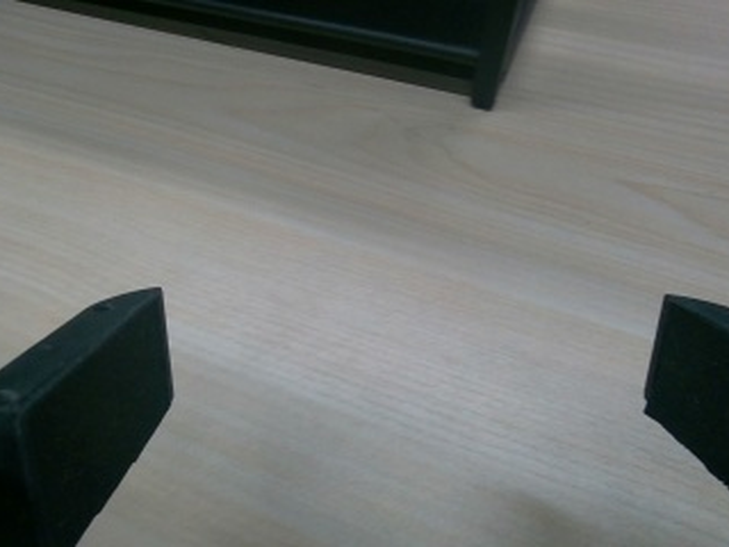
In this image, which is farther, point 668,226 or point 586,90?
point 586,90

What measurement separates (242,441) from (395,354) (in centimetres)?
6.5

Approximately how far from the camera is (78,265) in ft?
0.728

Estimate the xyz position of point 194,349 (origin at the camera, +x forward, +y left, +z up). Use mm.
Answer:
(195, 67, -30)

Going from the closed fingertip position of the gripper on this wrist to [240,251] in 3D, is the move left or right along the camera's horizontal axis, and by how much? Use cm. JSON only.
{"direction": "left", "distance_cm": 6.6}

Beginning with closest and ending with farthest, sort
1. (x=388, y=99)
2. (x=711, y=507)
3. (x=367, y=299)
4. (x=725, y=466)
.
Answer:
(x=725, y=466) → (x=711, y=507) → (x=367, y=299) → (x=388, y=99)

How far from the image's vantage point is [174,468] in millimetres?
165

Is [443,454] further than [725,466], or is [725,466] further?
[443,454]

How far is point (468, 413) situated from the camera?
0.594 ft

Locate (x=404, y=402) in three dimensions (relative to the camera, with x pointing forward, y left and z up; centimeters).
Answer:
(18.3, -1.5, -4.8)

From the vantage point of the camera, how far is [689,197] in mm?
262

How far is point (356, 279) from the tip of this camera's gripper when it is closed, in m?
0.109

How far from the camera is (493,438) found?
175mm

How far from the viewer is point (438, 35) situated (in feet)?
0.994

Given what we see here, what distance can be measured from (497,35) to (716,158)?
14.4 centimetres

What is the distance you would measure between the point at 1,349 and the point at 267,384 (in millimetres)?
108

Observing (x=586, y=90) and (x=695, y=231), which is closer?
(x=695, y=231)

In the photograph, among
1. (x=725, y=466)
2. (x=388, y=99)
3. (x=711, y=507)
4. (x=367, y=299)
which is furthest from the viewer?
(x=388, y=99)

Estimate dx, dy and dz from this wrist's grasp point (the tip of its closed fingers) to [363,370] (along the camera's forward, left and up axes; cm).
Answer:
(7.9, 0.9, -3.1)

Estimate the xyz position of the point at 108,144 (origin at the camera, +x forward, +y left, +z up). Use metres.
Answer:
(0.277, 0.145, 0.073)

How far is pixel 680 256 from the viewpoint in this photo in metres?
0.234

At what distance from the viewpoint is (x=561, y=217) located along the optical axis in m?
0.249

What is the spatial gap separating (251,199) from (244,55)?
14.9 centimetres

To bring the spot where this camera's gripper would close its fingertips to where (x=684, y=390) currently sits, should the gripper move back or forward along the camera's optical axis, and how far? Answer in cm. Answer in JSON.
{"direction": "back", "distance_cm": 2.4}

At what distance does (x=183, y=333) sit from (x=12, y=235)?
0.107 meters

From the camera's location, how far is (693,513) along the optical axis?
6.32 inches

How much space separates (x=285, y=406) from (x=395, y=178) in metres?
0.138
